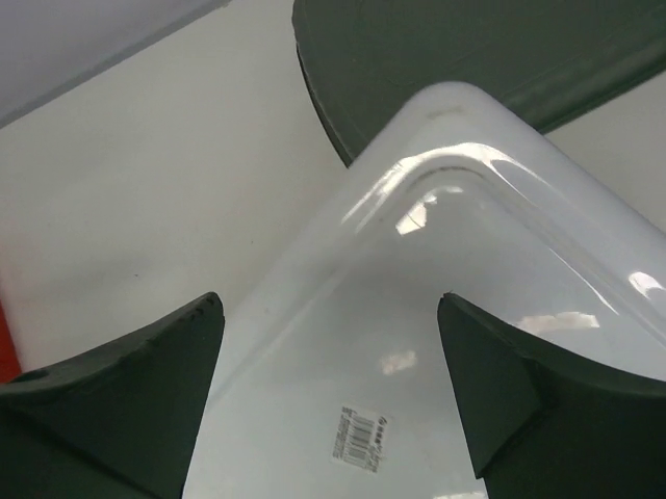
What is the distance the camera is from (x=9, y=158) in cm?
59.1

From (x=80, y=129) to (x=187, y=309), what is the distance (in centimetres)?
55.9

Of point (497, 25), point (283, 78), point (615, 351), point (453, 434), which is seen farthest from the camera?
point (283, 78)

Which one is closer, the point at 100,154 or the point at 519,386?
the point at 519,386

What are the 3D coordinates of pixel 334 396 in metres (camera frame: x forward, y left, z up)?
(0.248, 0.000, -0.088)

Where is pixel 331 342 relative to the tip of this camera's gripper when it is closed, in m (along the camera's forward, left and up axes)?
(0.092, 0.001, -0.036)

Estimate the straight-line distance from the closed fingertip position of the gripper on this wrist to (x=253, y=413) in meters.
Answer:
0.143

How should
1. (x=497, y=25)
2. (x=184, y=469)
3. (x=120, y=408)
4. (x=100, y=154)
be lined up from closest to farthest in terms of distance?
(x=120, y=408), (x=184, y=469), (x=497, y=25), (x=100, y=154)

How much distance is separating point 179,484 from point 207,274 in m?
0.384

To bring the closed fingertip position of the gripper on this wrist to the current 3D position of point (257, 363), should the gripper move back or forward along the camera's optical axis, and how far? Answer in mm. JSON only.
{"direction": "forward", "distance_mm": 99}

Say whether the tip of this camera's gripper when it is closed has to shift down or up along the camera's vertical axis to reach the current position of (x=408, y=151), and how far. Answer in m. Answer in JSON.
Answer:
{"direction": "up", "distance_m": 0.070}

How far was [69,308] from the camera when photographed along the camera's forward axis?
0.537 metres

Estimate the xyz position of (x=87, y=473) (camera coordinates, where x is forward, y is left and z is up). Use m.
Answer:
(0.071, 0.043, -0.039)

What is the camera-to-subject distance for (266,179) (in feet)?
1.508

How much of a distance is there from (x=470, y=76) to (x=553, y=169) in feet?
0.608

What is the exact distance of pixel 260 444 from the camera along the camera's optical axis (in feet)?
0.836

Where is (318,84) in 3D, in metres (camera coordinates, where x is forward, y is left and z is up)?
(0.387, 0.015, 0.161)

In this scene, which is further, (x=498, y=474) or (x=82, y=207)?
(x=82, y=207)

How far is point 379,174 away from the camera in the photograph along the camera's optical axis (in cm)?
21.2

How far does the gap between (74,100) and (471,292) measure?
23.56 inches

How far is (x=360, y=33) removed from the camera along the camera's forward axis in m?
0.373

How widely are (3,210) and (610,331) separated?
74.3 cm

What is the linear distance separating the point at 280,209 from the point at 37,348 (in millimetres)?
402

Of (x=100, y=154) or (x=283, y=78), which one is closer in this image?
(x=283, y=78)

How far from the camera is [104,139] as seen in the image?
0.537m

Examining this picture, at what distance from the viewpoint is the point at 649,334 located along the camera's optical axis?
0.705 feet

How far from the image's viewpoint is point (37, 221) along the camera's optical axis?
565 millimetres
